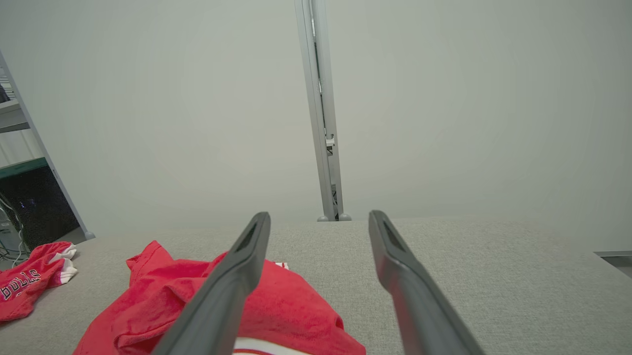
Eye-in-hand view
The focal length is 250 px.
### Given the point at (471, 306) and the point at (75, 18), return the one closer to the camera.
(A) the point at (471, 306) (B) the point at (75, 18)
A

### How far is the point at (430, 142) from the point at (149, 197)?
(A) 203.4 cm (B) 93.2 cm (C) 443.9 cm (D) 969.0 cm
B

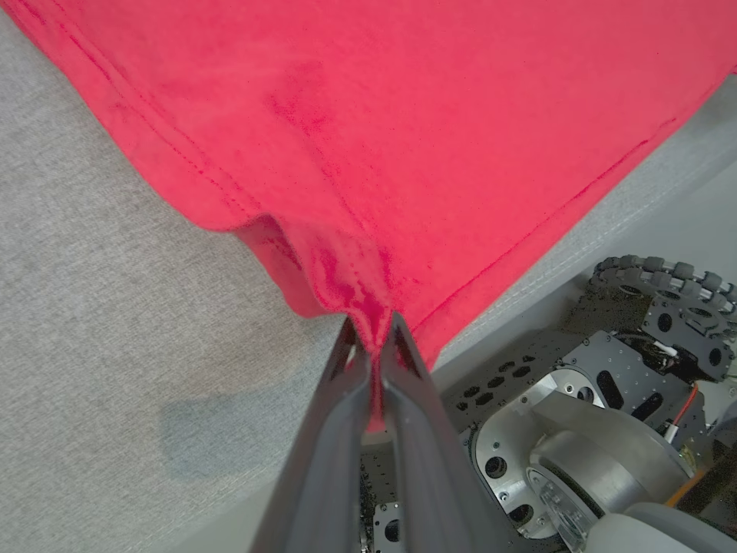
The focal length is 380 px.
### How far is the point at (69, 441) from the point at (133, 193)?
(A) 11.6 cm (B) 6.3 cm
A

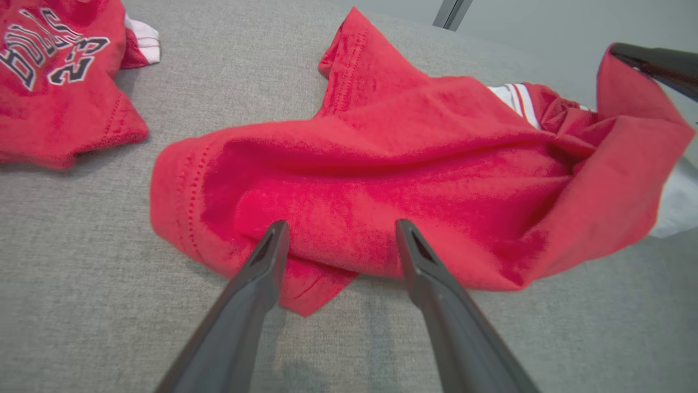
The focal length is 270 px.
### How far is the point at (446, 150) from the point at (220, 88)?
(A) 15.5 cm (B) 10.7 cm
A

